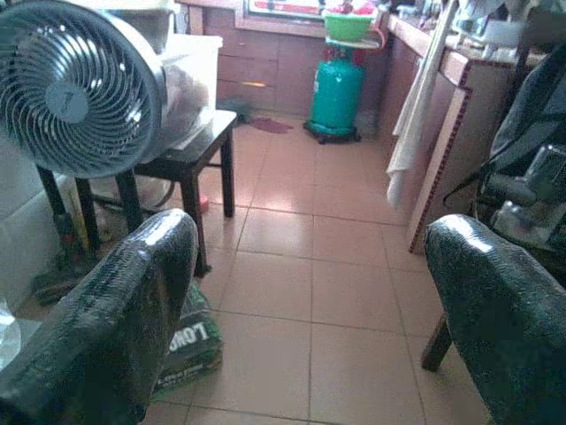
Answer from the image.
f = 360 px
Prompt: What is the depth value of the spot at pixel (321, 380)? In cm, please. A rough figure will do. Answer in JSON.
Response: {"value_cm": 91}

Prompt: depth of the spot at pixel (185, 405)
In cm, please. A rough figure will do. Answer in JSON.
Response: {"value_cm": 83}

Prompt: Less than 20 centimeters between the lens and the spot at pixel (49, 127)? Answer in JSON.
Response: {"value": false}

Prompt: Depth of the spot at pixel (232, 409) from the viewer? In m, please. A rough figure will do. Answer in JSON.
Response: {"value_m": 0.83}

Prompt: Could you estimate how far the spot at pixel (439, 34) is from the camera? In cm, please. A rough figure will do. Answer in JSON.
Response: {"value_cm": 111}

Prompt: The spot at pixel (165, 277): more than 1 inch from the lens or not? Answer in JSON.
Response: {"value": true}

